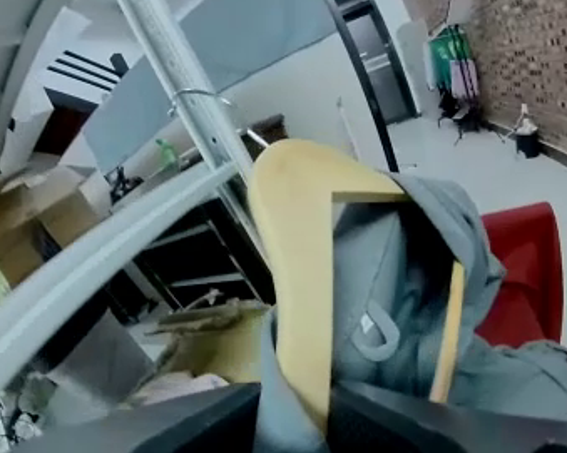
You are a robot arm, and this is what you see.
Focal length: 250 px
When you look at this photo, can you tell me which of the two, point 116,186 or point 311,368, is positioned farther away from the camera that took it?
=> It's point 116,186.
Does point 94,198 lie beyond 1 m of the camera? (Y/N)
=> Y.
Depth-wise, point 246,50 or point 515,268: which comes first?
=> Point 515,268 is closer.
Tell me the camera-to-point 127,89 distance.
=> The depth is 1.50 m.
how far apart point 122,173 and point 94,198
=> Around 1.08 m.
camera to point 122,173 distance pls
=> I'd estimate 1.44 m.
